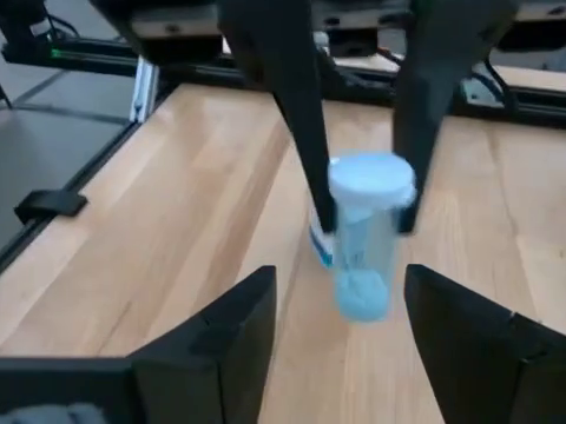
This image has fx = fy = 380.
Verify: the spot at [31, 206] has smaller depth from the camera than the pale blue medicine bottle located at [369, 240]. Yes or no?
No.
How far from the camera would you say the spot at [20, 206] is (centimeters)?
36.1 centimeters.
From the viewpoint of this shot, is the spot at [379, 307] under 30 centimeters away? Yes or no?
Yes.
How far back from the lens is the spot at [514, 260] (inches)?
12.5 inches.
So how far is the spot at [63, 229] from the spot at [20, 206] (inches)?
2.0 inches.
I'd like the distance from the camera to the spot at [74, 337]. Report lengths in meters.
0.274 meters.
